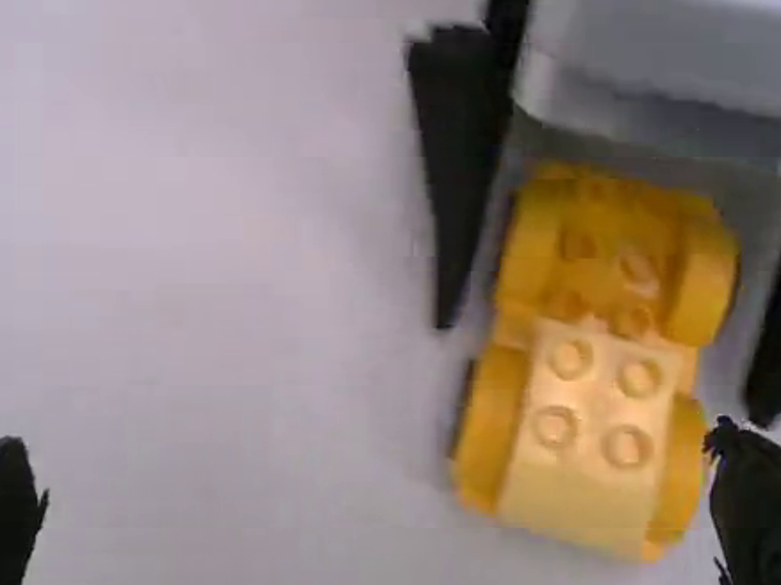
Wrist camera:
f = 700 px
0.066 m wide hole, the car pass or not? yes
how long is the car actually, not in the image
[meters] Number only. 0.095
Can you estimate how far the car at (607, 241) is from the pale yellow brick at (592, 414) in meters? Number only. 0.050
